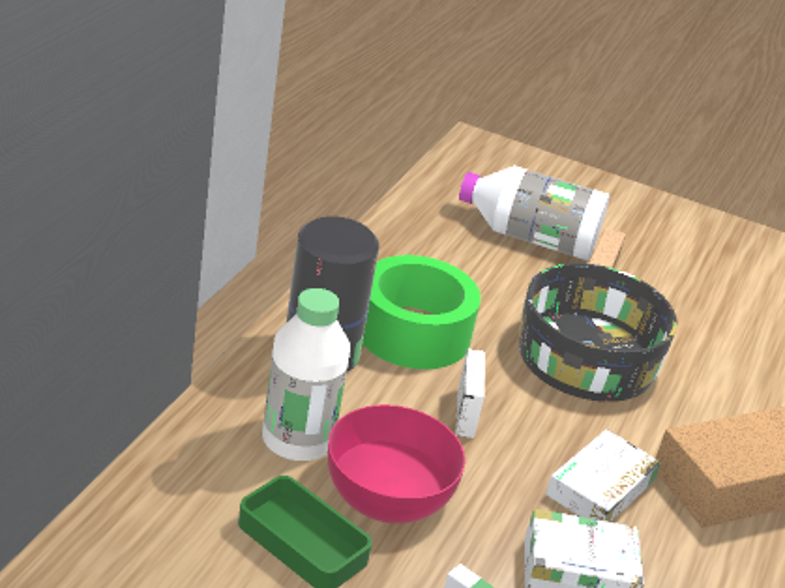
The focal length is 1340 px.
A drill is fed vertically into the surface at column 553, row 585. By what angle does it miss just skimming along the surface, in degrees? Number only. 0
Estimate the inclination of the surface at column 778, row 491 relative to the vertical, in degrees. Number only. 0
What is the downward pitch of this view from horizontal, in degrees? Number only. 34
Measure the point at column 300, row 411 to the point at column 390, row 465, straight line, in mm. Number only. 86
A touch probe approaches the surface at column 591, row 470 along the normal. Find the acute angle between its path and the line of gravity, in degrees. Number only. 0
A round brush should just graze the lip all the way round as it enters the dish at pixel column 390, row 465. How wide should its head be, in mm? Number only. 100
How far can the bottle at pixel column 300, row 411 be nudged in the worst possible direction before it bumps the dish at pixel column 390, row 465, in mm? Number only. 5
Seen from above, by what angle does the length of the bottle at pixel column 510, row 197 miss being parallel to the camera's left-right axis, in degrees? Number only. 20
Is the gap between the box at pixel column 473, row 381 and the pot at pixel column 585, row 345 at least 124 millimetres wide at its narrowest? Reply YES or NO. NO
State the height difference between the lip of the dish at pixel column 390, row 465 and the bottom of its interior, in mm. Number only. 30
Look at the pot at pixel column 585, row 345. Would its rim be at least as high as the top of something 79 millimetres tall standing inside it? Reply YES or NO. NO
